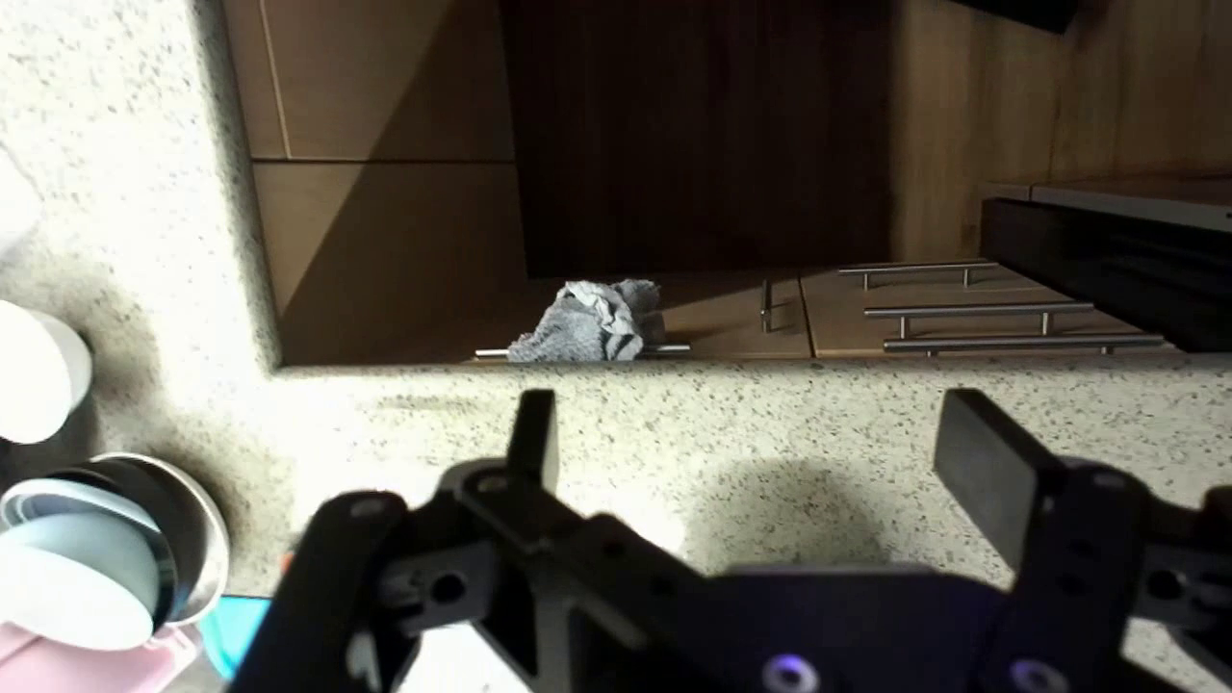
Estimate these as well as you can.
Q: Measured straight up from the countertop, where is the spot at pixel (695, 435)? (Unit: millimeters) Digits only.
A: 0
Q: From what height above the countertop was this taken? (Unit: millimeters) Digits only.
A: 517
